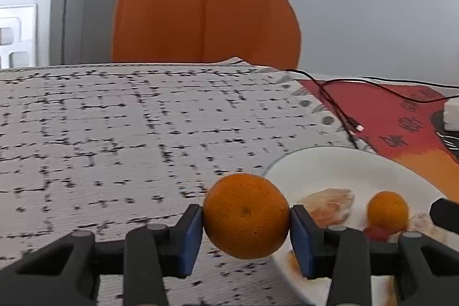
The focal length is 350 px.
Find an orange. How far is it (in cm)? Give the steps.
Location: (245, 211)
Endpoints: (246, 173), (246, 259)
Apparent size = 259 − 173 = 86 px
Real size ≈ 3.7 cm
Distance from the camera = focal length × real size ÷ apparent size = 350 × 3.7 ÷ 86 = 15.1 cm
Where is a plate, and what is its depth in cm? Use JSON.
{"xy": [306, 172], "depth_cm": 29.2}
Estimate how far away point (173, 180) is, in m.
0.28
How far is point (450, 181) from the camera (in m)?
0.41
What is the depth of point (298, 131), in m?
0.41
